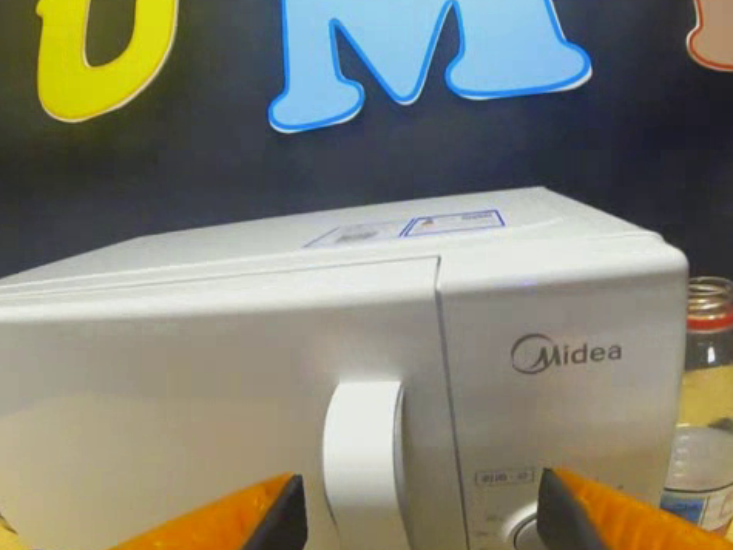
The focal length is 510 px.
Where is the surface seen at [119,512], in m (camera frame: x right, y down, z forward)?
(-0.110, 0.115, 0.177)

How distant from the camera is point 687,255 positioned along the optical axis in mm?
446

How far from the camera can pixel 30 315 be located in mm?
157

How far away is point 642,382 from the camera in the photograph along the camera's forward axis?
0.389 ft

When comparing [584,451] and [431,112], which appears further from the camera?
[431,112]

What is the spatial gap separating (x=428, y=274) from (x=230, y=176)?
494 millimetres

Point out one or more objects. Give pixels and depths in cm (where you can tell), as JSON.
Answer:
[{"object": "clear bottle", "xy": [709, 414]}, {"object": "round knob", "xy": [526, 539], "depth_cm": 14.0}, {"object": "white microwave", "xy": [290, 385], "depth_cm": 14.0}]

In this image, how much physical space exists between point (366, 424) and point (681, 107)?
495mm

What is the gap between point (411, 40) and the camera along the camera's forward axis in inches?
18.77

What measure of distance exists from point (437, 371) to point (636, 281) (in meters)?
0.058

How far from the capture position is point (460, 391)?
13.0 cm

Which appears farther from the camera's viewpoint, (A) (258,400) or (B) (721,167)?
(B) (721,167)

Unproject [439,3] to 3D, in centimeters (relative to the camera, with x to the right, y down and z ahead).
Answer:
(6.7, -32.7, 45.6)

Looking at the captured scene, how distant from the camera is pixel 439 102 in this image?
1.602 ft

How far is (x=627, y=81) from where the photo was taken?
1.399ft

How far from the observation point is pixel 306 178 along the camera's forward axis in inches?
21.62

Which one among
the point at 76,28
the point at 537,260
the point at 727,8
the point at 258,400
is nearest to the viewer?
the point at 537,260

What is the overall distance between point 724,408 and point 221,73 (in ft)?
1.975
